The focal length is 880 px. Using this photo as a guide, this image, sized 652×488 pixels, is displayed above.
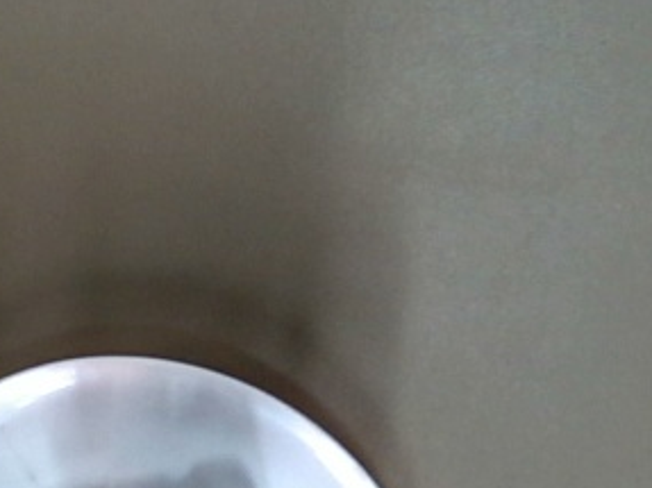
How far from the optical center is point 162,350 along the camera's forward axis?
273 mm

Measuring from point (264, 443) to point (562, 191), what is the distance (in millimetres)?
115

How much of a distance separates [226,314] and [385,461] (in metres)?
0.068

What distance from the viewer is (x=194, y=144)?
26.3cm

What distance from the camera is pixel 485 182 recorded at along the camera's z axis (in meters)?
0.265

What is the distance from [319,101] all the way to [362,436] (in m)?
0.103

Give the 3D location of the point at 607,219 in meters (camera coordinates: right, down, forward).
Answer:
(0.079, -0.007, 0.266)

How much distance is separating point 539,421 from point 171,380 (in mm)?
112

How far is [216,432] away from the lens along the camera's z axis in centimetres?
27.0

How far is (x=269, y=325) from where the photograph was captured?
270 mm

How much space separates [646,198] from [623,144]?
1.7 centimetres

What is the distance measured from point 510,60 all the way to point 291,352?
0.346 ft

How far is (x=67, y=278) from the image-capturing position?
0.268m

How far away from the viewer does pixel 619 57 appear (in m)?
0.260

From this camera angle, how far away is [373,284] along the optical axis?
26.9 centimetres

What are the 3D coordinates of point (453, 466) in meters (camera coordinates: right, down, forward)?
(0.038, 0.069, 0.276)

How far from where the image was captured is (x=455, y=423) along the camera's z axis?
0.274 meters

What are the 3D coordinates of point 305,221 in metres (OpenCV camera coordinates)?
(-0.007, -0.007, 0.266)
